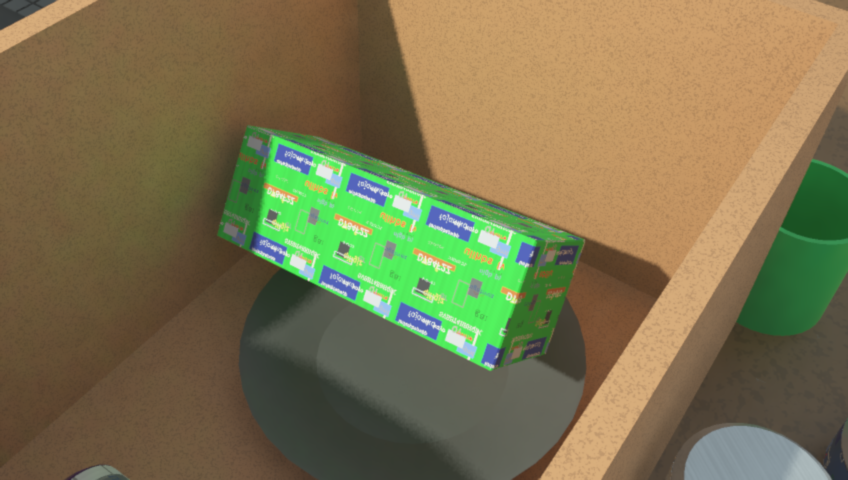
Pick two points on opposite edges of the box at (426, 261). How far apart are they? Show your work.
Actual size ~ 19.9 cm
Opposite edges: (230, 186), (559, 313)
Size in the image = sqrt((559 - 230)**2 + (313 - 186)**2) = 353 px
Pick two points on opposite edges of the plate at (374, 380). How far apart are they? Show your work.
Actual size ~ 19.0 cm
Opposite edges: (239, 367), (578, 402)
Size in the image = sqrt((578 - 239)**2 + (402 - 367)**2) = 341 px
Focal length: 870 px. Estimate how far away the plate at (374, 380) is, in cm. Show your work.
Distance = focal length * actual size / size in the image = 870 * 19.0 / 341 = 48.5 cm
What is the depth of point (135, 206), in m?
0.46
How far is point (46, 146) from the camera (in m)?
0.39
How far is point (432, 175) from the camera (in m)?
0.61
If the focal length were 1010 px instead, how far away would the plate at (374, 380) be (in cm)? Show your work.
Distance = focal length * actual size / size in the image = 1010 * 19.0 / 341 = 56.3 cm
